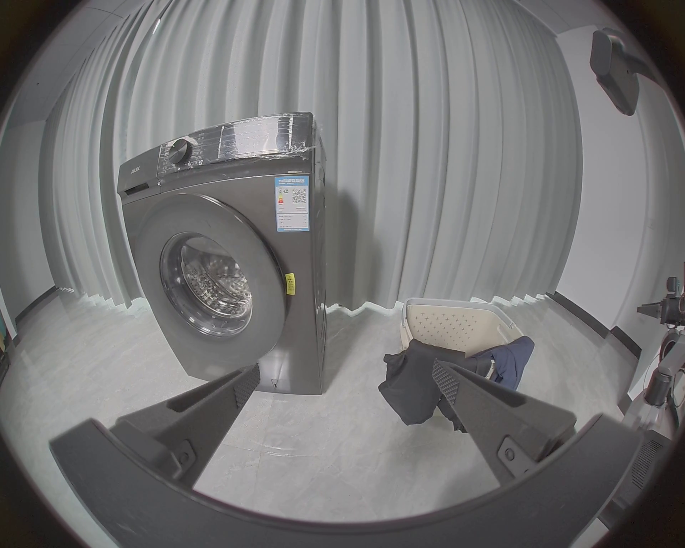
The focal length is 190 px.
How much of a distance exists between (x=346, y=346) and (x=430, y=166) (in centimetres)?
100.6

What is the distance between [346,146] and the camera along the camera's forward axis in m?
0.791

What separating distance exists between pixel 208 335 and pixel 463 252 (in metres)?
1.364

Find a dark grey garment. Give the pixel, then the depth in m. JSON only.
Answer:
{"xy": [407, 377], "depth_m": 0.421}

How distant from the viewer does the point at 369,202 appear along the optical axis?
900mm

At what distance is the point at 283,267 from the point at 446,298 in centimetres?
114.1

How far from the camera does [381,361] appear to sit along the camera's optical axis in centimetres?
78.4

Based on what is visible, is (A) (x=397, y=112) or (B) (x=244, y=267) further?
(A) (x=397, y=112)

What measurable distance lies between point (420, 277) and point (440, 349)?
0.708 meters

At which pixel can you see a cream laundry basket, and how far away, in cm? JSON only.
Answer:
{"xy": [460, 314], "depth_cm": 60.5}

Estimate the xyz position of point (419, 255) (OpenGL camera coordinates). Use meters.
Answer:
(0.442, 0.101, -1.015)

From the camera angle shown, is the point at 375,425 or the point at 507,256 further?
the point at 507,256

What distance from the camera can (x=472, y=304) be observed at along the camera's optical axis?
597 mm

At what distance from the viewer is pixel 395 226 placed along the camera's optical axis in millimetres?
934

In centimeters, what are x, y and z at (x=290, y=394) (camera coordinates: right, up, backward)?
(-19.4, -45.8, -61.3)

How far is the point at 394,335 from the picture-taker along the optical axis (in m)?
0.943

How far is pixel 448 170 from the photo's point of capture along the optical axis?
86.8 cm

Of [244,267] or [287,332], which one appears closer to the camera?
[244,267]

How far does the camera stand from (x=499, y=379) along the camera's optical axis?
35.8 cm

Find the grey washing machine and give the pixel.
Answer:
[236,263]
